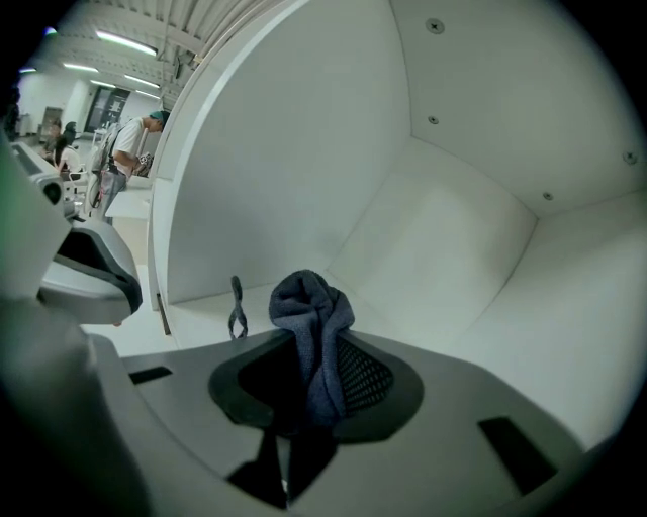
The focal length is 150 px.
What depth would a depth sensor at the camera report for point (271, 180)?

3.6 inches

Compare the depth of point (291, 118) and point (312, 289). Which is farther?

Point (312, 289)

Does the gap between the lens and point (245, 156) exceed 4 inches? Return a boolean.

False

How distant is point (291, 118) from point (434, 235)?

9.0 inches

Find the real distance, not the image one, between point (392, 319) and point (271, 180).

10.2 inches

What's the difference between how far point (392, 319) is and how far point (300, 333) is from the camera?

5.4 inches

